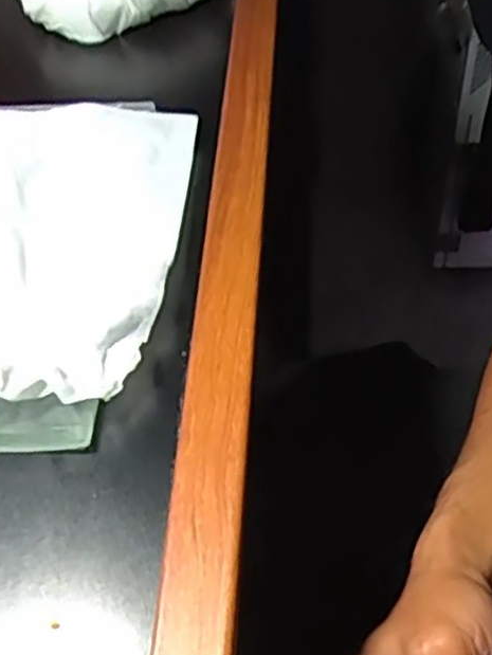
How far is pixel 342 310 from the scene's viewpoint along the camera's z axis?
1.308 metres

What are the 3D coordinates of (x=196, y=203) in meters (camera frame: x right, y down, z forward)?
(-0.021, -0.053, 0.348)

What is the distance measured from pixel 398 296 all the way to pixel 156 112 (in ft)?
3.344

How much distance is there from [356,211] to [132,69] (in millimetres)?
799

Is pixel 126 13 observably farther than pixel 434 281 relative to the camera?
No

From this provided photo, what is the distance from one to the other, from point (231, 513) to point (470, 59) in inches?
39.99

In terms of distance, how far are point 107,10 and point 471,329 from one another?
43.73 inches

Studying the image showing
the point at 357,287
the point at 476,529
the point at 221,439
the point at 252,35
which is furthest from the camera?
the point at 357,287

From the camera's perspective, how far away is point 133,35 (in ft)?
1.520

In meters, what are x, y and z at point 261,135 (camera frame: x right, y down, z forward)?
(0.008, -0.090, 0.384)

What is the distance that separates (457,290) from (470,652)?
3.862 feet

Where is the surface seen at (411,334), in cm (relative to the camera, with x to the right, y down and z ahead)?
(29.9, 1.5, 138.7)

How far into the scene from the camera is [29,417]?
271mm

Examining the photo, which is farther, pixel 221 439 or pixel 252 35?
pixel 252 35

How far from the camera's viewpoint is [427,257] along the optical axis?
1.361 metres

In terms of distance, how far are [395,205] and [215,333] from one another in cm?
104.1

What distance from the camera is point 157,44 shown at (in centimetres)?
47.3

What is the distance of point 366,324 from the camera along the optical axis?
4.405 ft

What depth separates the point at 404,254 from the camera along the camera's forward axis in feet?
4.368

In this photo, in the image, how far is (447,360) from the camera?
1.412m

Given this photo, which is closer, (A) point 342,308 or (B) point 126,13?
(B) point 126,13

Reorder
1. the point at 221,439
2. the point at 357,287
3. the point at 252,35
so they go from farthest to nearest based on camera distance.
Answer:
the point at 357,287 > the point at 252,35 > the point at 221,439

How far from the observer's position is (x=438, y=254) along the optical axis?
4.471 ft
